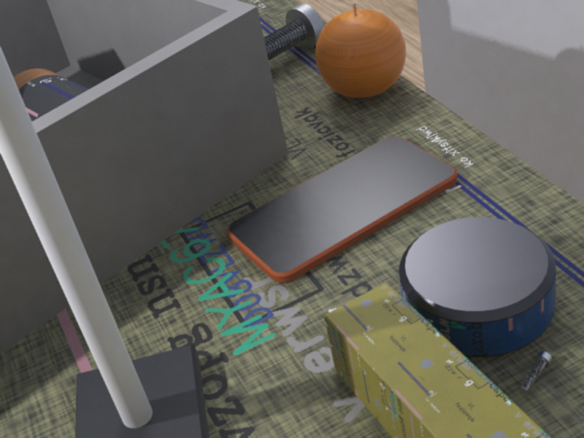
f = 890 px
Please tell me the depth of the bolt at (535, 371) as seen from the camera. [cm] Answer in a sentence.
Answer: Along the camera's viewing axis, the bolt at (535, 371) is 46.0 centimetres out.
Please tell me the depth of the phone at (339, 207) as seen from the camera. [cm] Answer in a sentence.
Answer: Along the camera's viewing axis, the phone at (339, 207) is 59.1 centimetres out.
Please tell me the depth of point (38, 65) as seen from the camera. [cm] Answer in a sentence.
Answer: Along the camera's viewing axis, point (38, 65) is 81.7 centimetres out.
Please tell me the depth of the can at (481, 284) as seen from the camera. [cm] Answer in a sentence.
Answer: Along the camera's viewing axis, the can at (481, 284) is 47.5 centimetres out.
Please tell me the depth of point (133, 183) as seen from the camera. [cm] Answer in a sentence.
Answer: Along the camera's viewing axis, point (133, 183) is 57.4 centimetres out.
